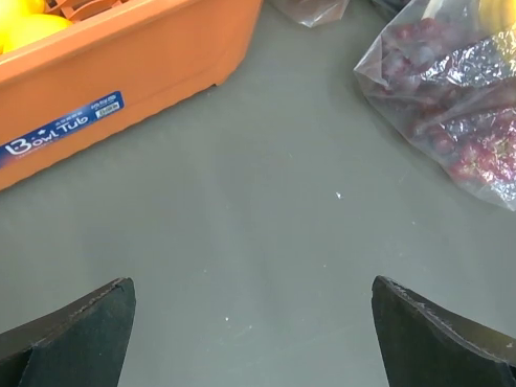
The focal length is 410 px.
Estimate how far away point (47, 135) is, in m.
0.286
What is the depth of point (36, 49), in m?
0.205
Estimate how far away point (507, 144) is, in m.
0.370
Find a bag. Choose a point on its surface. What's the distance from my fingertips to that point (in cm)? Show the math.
Where the fingertips would meet: at (251, 287), depth ≈ 14.9 cm
Bag: at (312, 4), depth ≈ 40.6 cm
Ahead = object depth - fingertip depth = 40.6 - 14.9 = 25.7 cm
Right of the fingertips ≈ 6.2 cm
Down from the fingertips ≈ -24.9 cm
Straight-line distance = √(ahead² + right² + down²) = √(25.7² + 6.2² + (-24.9)²) = 36.3 cm
